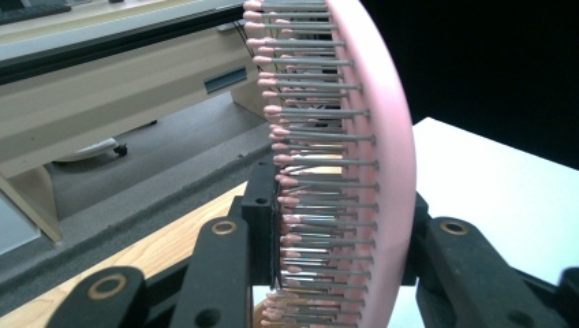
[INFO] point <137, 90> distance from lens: 115 centimeters
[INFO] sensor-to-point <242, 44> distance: 132 centimeters
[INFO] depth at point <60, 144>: 108 centimeters
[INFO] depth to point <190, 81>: 126 centimeters
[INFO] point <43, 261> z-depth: 113 centimeters
